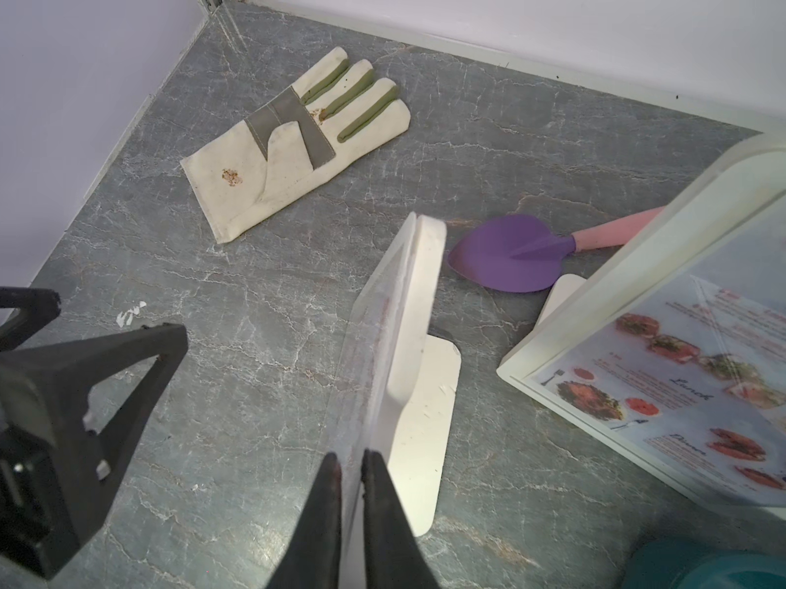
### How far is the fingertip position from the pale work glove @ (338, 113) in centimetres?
Roughly 37.0 cm.

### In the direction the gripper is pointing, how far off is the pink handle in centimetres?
Looks like 21.2 cm.

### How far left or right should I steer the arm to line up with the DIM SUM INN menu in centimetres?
17.4 cm right, roughly.

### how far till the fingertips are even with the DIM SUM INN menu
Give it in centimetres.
7.0 cm ahead.

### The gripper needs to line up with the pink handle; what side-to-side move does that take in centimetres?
Roughly 22.5 cm right.

